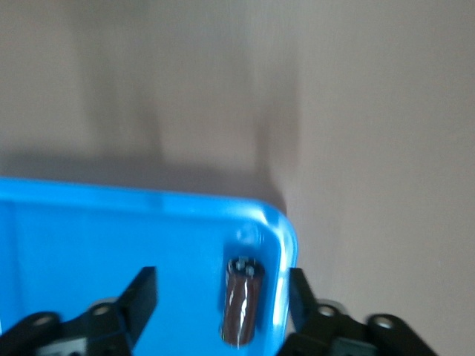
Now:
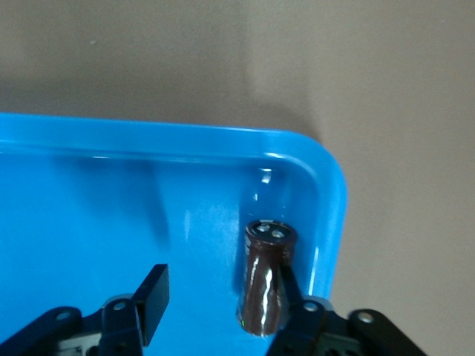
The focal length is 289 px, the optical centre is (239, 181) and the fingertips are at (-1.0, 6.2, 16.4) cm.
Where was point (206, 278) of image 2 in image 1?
[196, 301]
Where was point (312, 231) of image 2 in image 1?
[274, 271]
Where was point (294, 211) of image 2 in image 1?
[263, 253]
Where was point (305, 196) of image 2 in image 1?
[270, 245]
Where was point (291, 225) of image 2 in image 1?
[261, 263]
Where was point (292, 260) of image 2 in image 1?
[260, 291]
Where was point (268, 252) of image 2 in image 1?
[242, 284]
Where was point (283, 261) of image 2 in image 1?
[254, 291]
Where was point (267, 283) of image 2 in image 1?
[241, 307]
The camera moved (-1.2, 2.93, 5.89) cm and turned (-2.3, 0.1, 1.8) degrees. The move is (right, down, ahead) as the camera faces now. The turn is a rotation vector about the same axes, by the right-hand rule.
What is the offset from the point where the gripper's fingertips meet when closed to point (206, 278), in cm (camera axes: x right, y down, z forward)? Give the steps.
In image 1: (196, 301)
Lens distortion: small
Corrected for the turn = (196, 301) rotated by (2.3, -0.1, -1.8) degrees = (200, 289)
Shift in y = 289 − 278 = 11 px
Pixels from centre = 289 − 181 = 108 px
Depth = (focal length × move down − pixels from centre × move ahead) ÷ shift = (289 × 2.93 − 108 × 5.89) ÷ 11 = (846.77 − 636.12) ÷ 11 = 210.65 ÷ 11 = 19.2 cm
Right of the camera = (x − centre x) × depth ÷ focal length = (206 − 239) × 19.2 ÷ 289 = -2.2 cm
Down from the camera = (y − centre y) × depth ÷ focal length = (278 − 181) × 19.2 ÷ 289 = 6.4 cm
Offset = (right, down, depth) − fingertips = (-2.2, 6.4, 19.2) − (-1.0, 6.2, 16.4) = (-1.2, 0.2, 2.8) cm
If I closed now, would that point be between the fingertips? no
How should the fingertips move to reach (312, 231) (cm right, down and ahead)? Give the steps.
In image 1: (274, 271)
Lens distortion: small
Corrected for the turn = (274, 271) rotated by (2.3, -0.1, -1.8) degrees = (276, 257)
Shift in x = 276 − 312 = -36 px
Pixels from centre = 276 − 239 = 37 px
Depth = (focal length × move right − pixels from centre × move ahead) ÷ shift = (289 × (-1.2) − 37 × 5.89) ÷ (-36) = (-346.8 − 217.93) ÷ (-36) = -564.73 ÷ (-36) = 15.7 cm
Right of the camera = (x − centre x) × depth ÷ focal length = (312 − 239) × 15.7 ÷ 289 = 4.0 cm
Down from the camera = (y − centre y) × depth ÷ focal length = (231 − 181) × 15.7 ÷ 289 = 2.7 cm
Offset = (right, down, depth) − fingertips = (4.0, 2.7, 15.7) − (-1.0, 6.2, 16.4) = (5.0, -3.5, -0.7) cm
If I closed now, would that point be between the fingertips? no
